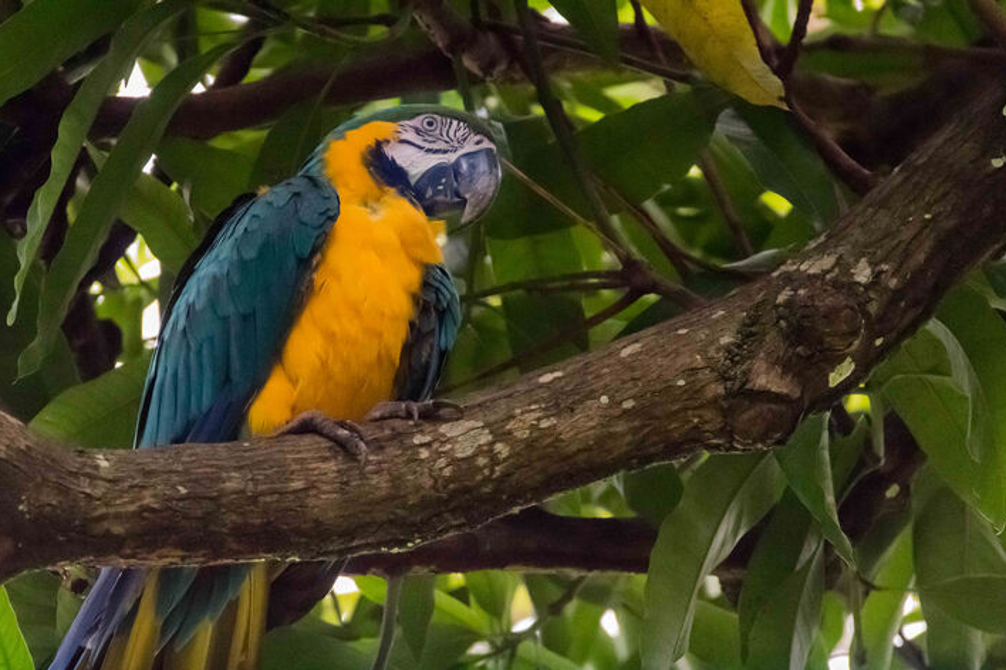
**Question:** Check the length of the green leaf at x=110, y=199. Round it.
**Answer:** 27 cm, roughly.

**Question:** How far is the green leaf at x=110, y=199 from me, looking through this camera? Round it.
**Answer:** Its depth is about 136 cm.

